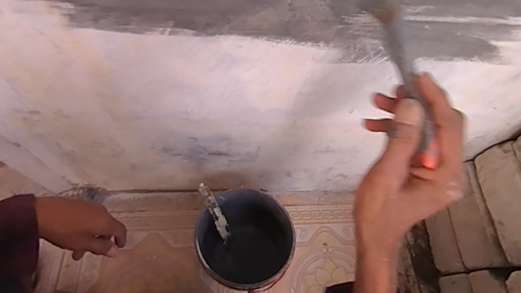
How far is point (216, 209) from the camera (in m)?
0.593
